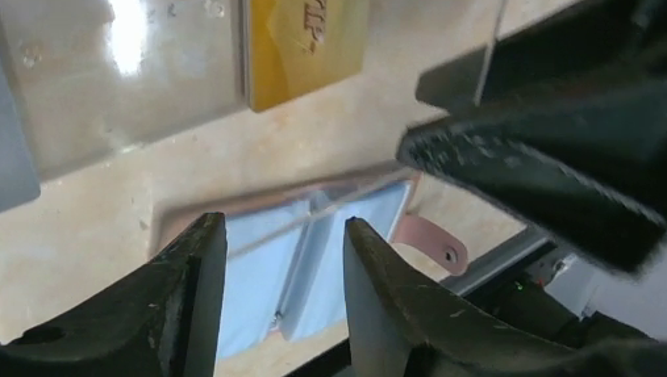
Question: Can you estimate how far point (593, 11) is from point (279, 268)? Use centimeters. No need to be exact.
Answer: 18

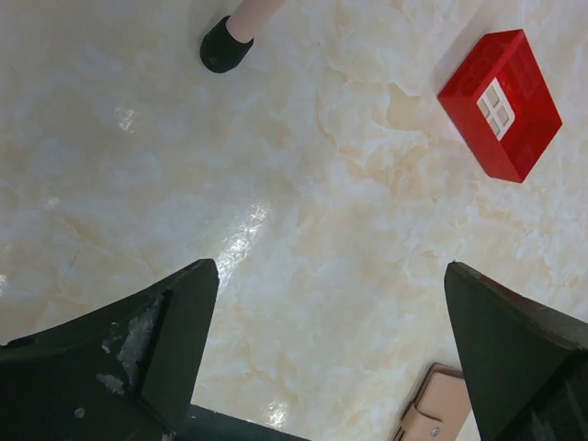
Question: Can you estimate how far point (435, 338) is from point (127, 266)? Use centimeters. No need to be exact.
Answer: 27

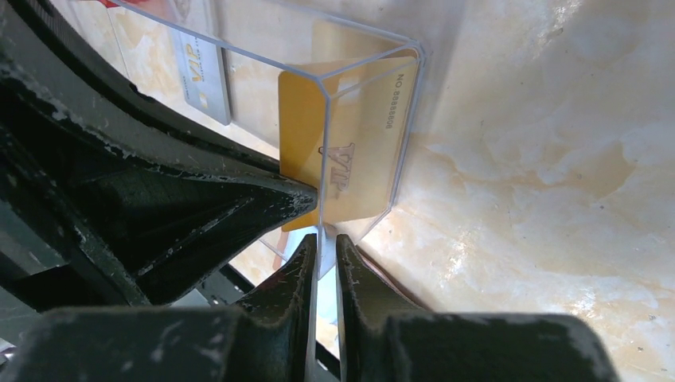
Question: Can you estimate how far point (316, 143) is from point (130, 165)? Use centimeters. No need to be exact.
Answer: 7

